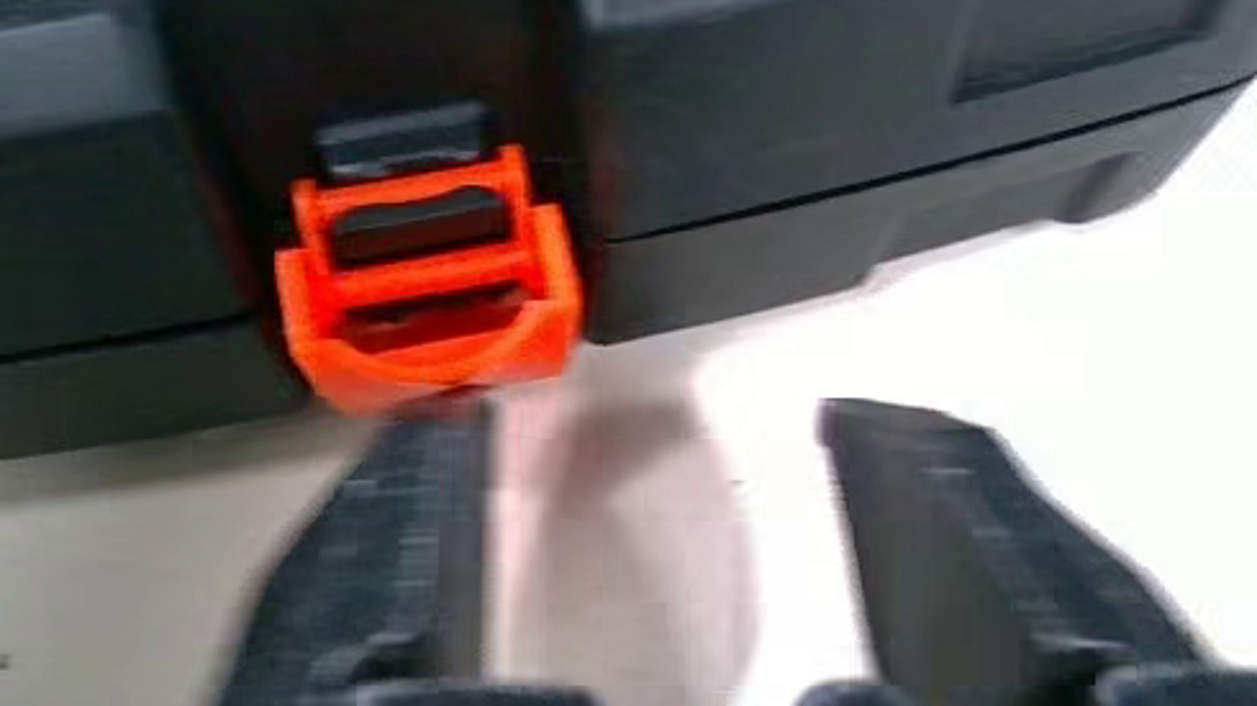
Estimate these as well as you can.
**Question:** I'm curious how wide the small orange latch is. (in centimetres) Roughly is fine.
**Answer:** 3

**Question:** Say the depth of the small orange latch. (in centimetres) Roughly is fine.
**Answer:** 10

